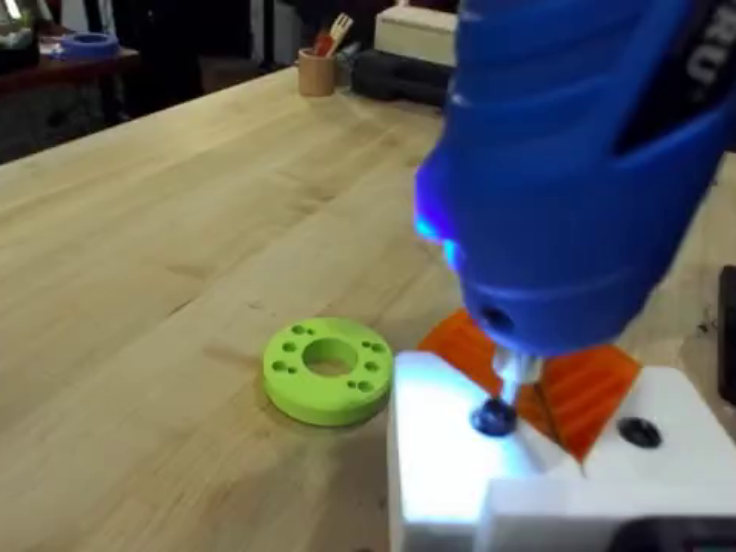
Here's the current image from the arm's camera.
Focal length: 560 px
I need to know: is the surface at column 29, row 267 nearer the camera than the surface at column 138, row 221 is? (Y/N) Y
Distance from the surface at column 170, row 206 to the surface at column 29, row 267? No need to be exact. 0.15 meters
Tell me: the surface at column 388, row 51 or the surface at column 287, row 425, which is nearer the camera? the surface at column 287, row 425
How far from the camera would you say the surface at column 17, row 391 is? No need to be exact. 0.36 meters
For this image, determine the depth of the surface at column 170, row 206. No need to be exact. 0.56 meters
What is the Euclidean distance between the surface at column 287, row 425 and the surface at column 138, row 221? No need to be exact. 0.29 meters
